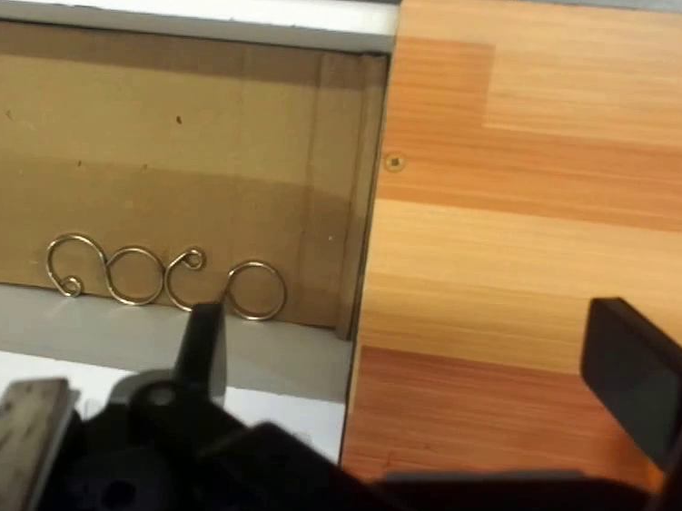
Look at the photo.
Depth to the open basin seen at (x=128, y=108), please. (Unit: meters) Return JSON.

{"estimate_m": 0.367}

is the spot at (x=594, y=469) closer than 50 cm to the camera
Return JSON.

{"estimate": true}

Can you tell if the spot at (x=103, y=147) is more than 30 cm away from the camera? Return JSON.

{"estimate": true}

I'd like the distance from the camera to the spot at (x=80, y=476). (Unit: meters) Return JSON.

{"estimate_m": 0.105}

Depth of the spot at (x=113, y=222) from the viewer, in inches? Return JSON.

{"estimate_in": 15.0}

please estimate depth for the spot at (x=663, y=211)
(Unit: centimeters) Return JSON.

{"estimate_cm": 26.7}

